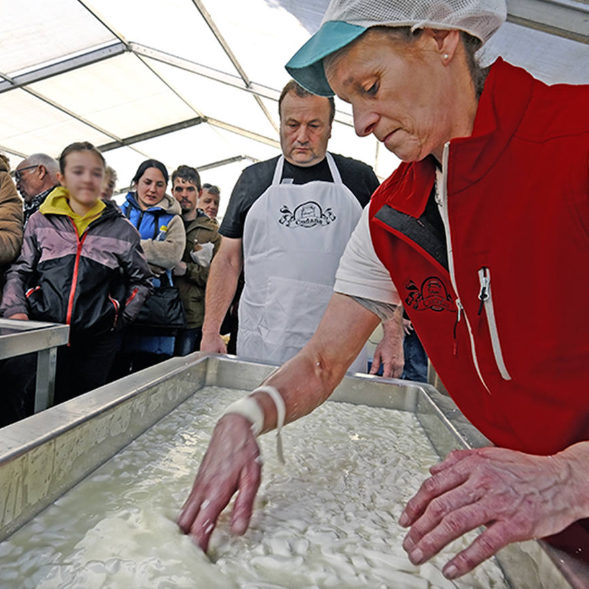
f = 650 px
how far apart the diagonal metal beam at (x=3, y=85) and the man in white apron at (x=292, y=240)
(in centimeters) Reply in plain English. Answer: The vector from the diagonal metal beam at (x=3, y=85) to the man in white apron at (x=292, y=240) has a length of 393.8 centimeters.
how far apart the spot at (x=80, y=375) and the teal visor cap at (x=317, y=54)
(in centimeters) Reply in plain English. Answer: The vector from the spot at (x=80, y=375) to the teal visor cap at (x=317, y=54) has a length of 155.6 centimeters.
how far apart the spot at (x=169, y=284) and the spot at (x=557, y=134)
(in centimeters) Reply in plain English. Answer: The vector from the spot at (x=169, y=284) to the spot at (x=557, y=134) has a length of 216.0 centimeters.
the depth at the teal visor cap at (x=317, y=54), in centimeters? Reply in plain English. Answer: The camera is separated from the teal visor cap at (x=317, y=54) by 98.9 centimeters.
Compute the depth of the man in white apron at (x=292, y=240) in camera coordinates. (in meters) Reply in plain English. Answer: The man in white apron at (x=292, y=240) appears at a camera distance of 1.862 meters.
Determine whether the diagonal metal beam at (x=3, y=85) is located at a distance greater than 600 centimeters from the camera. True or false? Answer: false
